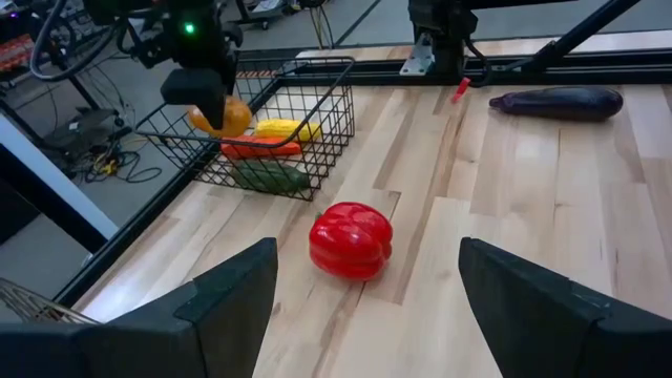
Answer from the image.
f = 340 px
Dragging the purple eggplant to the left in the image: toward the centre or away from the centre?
toward the centre
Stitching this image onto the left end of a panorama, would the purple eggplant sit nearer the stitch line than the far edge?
yes
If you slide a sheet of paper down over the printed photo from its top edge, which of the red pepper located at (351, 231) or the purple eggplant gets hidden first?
the purple eggplant
